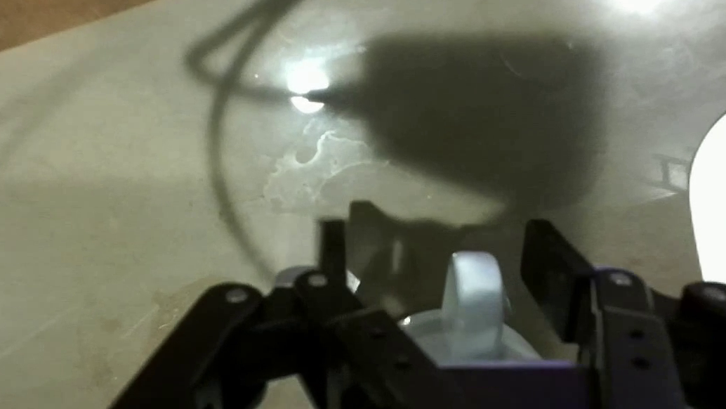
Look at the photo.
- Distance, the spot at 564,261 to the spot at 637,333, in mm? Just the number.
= 44
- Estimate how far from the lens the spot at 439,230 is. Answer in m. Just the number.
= 0.203
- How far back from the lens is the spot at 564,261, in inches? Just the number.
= 5.5
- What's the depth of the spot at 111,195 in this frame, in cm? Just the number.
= 20.6
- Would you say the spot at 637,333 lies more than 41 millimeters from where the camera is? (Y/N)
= Y
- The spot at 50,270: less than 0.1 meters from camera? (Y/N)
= N
